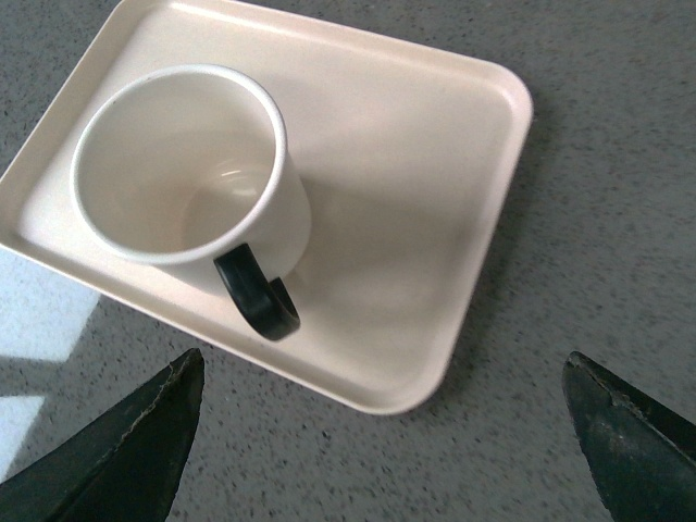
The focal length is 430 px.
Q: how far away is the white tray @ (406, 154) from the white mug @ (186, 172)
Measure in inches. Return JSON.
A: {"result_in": 5.2}
